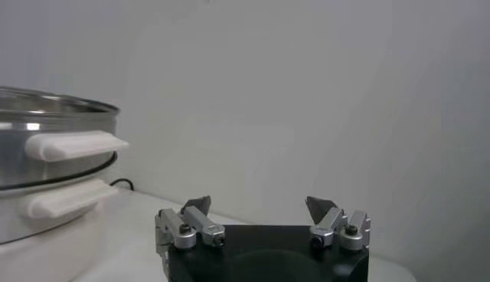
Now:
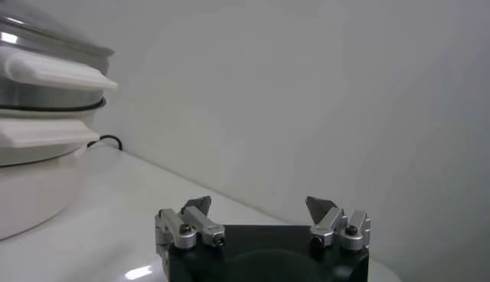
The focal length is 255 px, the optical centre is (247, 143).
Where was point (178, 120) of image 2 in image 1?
[182, 155]
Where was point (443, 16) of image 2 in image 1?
[407, 27]
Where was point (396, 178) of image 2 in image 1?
[393, 178]
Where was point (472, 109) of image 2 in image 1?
[450, 105]
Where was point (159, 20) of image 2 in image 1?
[151, 65]
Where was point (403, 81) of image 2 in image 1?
[383, 89]
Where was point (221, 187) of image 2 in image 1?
[232, 211]
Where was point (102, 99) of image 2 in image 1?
[113, 153]
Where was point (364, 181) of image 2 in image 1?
[364, 186]
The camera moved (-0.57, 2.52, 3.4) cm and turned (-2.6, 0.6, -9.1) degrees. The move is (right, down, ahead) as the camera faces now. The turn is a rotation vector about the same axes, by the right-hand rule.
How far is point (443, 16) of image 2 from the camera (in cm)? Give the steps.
Same point in image 1: (407, 27)
Lens distortion: small
With the camera's turn undone = (407, 27) rotated by (2.6, -0.6, 9.1) degrees = (424, 41)
Disparity in y = 41 - 16 = 25 px
Pixels from centre = 41 - 143 = -102 px
Depth = (focal length · move down - pixels from centre · move ahead) / disparity = (255 · 2.52 - (-102) · 3.4) / 25 = (642.6 - (-346.8)) / 25 = 989.4 / 25 = 39.6 cm
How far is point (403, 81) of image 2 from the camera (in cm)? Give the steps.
Same point in image 1: (383, 89)
Lens distortion: small
With the camera's turn undone = (383, 89) rotated by (2.6, -0.6, 9.1) degrees = (389, 99)
Disparity in y = 99 - 81 = 18 px
Pixels from centre = 99 - 143 = -44 px
Depth = (focal length · move down - pixels from centre · move ahead) / disparity = (255 · 2.52 - (-44) · 3.4) / 18 = (642.6 - (-149.6)) / 18 = 792.2 / 18 = 44.0 cm
